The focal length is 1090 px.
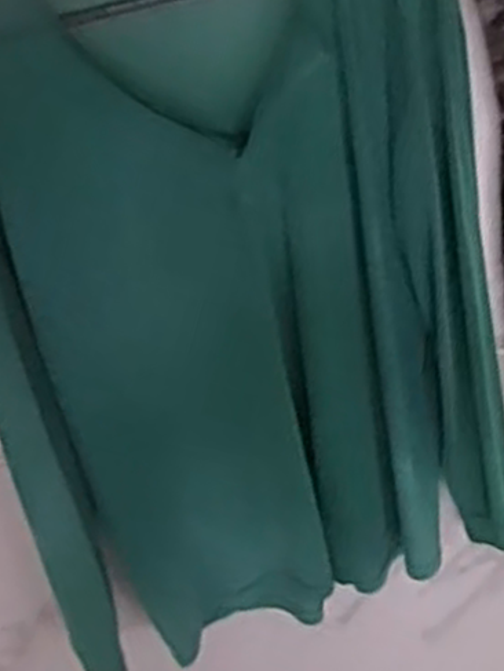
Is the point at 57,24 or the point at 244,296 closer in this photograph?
the point at 57,24

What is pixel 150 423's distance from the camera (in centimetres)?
102.5

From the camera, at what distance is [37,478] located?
100.7 centimetres

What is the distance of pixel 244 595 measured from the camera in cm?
115.6

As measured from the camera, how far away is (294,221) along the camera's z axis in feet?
3.114

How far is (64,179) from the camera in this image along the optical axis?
90.0cm

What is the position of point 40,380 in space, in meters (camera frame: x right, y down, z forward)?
(-0.185, 0.040, 0.978)

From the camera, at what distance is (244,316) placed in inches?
39.05

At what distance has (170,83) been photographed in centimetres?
88.0

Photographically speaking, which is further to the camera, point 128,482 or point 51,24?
point 128,482

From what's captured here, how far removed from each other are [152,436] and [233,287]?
6.51 inches

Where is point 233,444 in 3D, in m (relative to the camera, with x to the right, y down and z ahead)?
(-0.017, 0.103, 1.044)

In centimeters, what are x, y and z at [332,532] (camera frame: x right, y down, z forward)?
(8.1, 19.8, 109.4)

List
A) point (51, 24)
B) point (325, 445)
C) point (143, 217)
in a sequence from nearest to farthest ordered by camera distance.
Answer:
point (51, 24), point (143, 217), point (325, 445)

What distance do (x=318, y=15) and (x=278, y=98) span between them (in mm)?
75

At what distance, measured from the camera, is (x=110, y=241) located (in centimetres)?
93.5

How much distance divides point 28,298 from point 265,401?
240mm

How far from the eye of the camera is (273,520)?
108.0 cm

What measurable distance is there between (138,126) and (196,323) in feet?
0.621

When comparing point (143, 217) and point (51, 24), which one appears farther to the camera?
point (143, 217)

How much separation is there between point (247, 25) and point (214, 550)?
20.23 inches

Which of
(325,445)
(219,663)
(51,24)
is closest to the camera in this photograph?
(51,24)

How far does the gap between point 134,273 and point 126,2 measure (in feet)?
0.762
